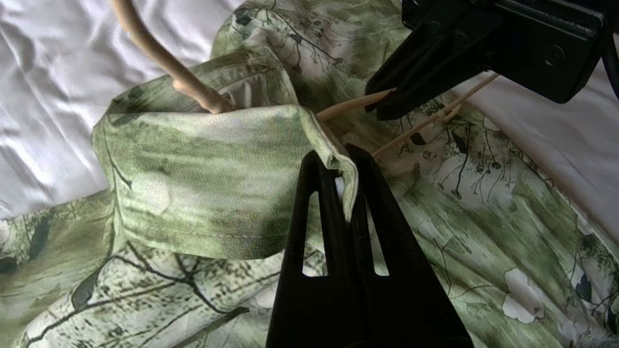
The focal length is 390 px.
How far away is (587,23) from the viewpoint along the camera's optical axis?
0.167 metres

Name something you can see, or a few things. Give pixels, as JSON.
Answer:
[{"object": "shirt", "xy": [200, 177]}]

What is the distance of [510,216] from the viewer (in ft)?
1.163

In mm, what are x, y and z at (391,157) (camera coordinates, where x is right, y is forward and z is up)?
(75, 359, 15)

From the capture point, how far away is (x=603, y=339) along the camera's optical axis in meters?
0.347

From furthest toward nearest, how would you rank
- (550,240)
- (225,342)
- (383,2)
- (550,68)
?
1. (383,2)
2. (550,240)
3. (225,342)
4. (550,68)

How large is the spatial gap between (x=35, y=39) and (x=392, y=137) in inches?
14.19

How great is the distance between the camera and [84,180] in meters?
0.330

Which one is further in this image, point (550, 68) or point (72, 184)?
point (72, 184)

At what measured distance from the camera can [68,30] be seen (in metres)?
0.377

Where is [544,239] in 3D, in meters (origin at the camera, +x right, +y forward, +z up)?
(0.211, 0.350, -0.059)

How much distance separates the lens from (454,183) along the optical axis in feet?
1.179

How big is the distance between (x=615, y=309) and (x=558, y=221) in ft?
0.310

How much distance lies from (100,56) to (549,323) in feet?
1.548

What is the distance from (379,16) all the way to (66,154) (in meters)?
0.333

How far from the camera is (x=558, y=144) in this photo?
1.266 ft

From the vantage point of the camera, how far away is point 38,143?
0.336m

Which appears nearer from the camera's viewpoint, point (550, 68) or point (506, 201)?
point (550, 68)
